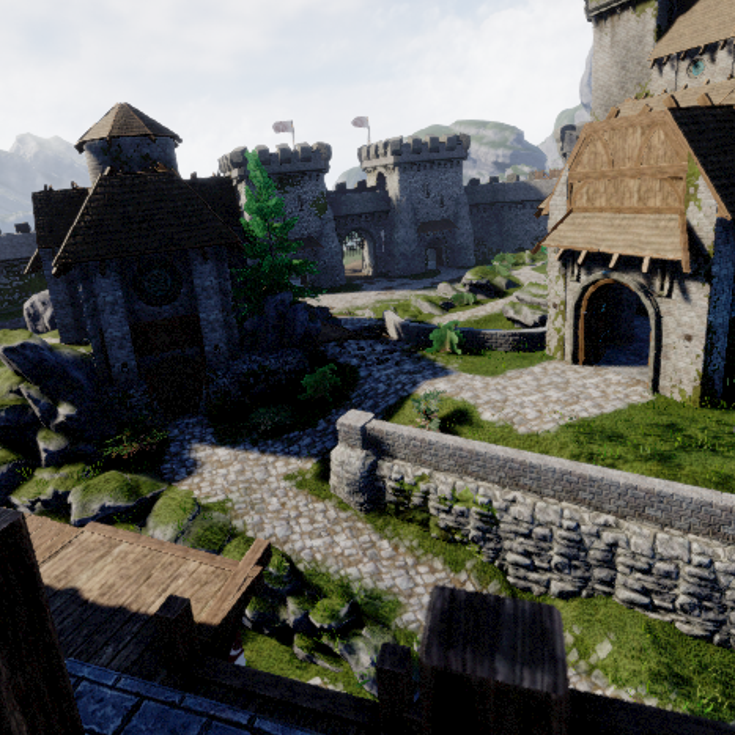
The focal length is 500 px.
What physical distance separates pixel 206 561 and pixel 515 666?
31.3ft

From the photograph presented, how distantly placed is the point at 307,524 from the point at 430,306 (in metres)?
23.0

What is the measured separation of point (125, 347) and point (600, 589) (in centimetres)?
1824

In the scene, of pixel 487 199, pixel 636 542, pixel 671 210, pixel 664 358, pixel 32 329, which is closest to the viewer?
pixel 636 542

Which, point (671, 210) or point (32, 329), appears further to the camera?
point (32, 329)

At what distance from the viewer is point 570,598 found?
48.5 ft

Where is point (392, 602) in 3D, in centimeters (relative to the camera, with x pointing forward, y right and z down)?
(1479, 63, 638)

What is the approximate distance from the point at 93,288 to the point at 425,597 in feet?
53.2

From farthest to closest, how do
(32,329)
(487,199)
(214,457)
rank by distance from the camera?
(487,199)
(32,329)
(214,457)

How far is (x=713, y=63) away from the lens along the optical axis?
35.0 m

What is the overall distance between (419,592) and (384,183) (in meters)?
62.8

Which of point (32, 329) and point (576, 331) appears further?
point (32, 329)

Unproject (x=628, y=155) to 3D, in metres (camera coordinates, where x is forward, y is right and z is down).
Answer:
(16.58, 8.56, -7.04)

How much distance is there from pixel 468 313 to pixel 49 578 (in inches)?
1201

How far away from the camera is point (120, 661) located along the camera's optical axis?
24.2 ft

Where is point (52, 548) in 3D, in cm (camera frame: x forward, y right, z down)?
(986, -618, 351)

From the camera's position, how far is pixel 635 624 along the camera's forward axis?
45.5 ft

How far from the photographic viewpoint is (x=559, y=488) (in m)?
14.5

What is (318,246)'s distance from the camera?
6012 cm

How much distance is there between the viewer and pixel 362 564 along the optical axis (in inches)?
621

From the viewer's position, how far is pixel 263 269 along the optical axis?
2365 centimetres

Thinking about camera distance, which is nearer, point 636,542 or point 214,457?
point 636,542

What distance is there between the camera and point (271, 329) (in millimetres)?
22859
